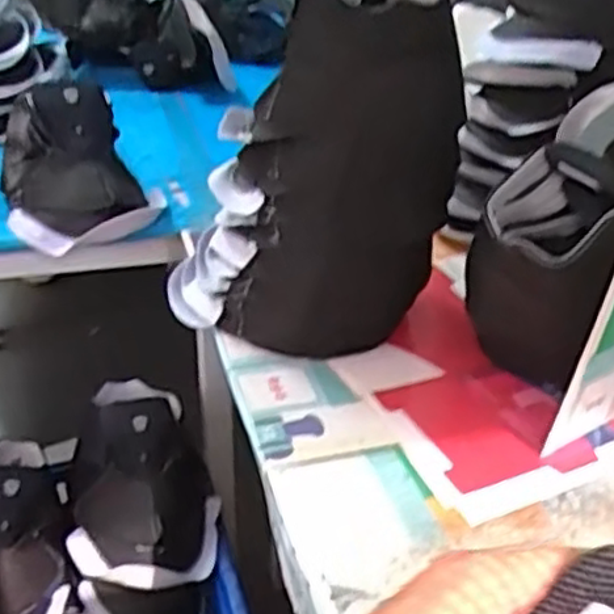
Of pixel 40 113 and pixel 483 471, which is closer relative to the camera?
pixel 483 471

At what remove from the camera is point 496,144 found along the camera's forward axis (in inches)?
42.52

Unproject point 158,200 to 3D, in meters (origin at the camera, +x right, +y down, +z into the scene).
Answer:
(-0.194, -0.140, 1.119)

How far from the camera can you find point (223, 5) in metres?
1.776

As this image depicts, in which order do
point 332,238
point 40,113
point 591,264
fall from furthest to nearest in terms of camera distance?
point 40,113, point 332,238, point 591,264

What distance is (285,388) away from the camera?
2.690 ft

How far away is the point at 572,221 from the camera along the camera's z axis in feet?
2.585

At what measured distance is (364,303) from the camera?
82.4 cm

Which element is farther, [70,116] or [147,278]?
[147,278]

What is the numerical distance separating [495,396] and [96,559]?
0.585 m

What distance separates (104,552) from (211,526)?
0.144 m

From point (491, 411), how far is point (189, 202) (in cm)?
57.0

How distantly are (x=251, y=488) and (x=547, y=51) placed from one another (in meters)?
0.675

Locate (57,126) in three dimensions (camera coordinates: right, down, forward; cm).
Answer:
(-31.1, -22.5, 107.1)

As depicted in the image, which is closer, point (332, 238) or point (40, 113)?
point (332, 238)

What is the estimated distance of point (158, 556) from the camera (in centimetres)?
107.8

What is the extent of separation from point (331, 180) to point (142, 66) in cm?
103.8

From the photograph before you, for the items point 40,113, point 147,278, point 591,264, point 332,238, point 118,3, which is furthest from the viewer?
point 147,278

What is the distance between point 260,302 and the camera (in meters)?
0.860

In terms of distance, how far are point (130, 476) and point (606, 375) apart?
64.7 centimetres

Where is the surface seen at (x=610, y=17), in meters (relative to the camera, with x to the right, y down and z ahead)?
(0.358, -0.341, 0.983)

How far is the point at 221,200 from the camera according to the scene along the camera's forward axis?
0.872 m

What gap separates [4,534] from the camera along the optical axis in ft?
3.555
